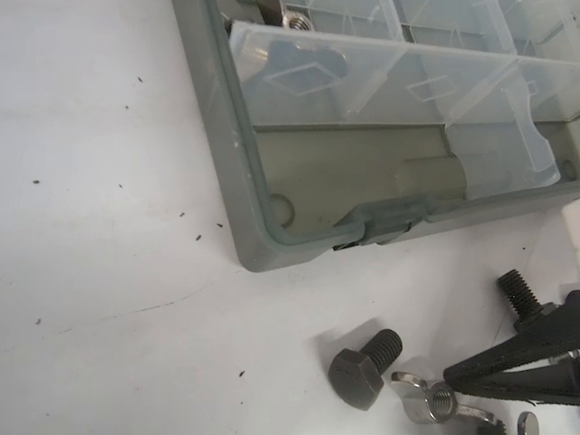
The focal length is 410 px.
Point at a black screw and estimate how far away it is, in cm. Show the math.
Position in the image: (356, 368)
Edge pixels: (344, 400), (380, 330)
Size in the image = sqrt((380 - 344)^2 + (400 - 330)^2) = 79 px
Real size ≈ 3.2 cm
Depth = focal length * real size / size in the image = 410 * 3.2 / 79 = 16.6 cm
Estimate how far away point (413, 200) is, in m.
0.162
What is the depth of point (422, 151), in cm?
23.7
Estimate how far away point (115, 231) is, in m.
0.152
